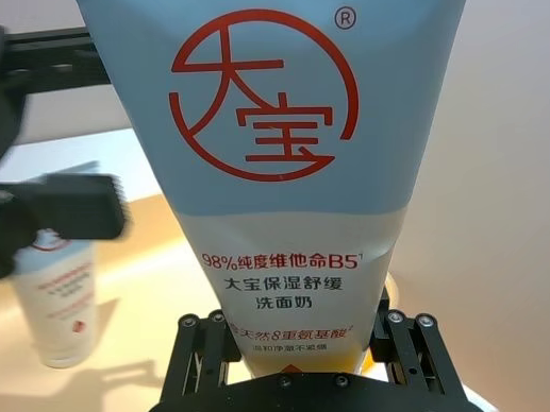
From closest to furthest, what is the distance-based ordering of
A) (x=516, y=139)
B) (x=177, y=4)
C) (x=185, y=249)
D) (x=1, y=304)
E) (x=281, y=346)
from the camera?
(x=177, y=4)
(x=281, y=346)
(x=516, y=139)
(x=1, y=304)
(x=185, y=249)

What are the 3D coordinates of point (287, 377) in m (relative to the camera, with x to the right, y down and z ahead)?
(0.004, 0.050, 0.122)

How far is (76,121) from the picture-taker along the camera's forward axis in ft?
2.35

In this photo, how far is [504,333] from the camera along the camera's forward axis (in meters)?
0.33

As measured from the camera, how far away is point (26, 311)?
0.31m

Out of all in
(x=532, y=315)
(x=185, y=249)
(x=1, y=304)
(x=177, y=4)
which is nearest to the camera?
(x=177, y=4)

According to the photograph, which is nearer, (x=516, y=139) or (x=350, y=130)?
(x=350, y=130)

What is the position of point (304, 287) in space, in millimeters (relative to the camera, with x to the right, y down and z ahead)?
(8, 22, 114)

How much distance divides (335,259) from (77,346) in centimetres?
31.1

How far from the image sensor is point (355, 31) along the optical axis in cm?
7.2

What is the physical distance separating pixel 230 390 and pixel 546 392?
306 mm

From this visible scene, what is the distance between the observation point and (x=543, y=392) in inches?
12.43

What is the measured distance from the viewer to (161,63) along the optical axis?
0.08 metres

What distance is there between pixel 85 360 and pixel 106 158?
0.38m

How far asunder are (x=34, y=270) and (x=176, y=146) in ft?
0.82

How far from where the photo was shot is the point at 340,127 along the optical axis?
3.29 inches

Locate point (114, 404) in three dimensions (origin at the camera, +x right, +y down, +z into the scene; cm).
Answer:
(-12.8, 15.8, 33.2)

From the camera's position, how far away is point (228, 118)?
83 millimetres

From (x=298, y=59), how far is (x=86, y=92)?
2.372 ft

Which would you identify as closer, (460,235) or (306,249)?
(306,249)

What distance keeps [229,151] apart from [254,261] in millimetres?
34

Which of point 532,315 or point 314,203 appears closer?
point 314,203

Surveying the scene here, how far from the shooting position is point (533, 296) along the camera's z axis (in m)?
0.30
